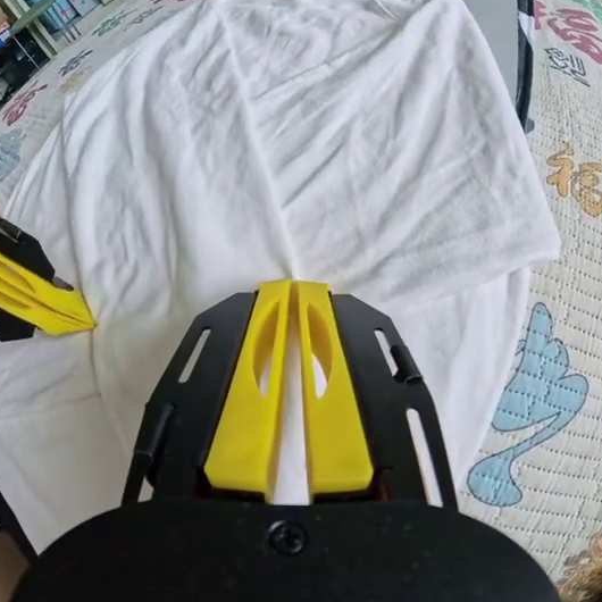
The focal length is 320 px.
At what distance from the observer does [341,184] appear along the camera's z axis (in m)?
0.27

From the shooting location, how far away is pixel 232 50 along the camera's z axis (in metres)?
0.38

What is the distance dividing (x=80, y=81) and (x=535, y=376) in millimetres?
934

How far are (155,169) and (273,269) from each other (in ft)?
0.63

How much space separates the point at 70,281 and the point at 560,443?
1.688 feet

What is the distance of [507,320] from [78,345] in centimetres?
39.6

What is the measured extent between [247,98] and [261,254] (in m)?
0.21

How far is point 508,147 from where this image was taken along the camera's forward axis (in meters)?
0.24

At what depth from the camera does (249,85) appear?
0.34 meters

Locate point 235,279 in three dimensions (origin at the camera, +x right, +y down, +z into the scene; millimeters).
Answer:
(-55, -18, 263)

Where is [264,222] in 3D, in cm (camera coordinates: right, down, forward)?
(-3.2, -7.0, 27.5)

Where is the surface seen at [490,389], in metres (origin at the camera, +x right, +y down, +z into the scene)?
(0.151, 0.070, 0.225)

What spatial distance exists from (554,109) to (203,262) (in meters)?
0.47

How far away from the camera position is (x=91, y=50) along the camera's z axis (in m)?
0.57

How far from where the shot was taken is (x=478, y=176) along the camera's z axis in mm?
248

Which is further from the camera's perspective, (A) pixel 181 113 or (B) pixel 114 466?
(A) pixel 181 113

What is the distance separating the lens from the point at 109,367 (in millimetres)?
253

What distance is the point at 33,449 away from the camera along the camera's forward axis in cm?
25.9

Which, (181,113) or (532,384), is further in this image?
(181,113)

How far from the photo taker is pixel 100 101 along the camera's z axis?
392mm

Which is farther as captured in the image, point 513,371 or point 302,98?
point 302,98
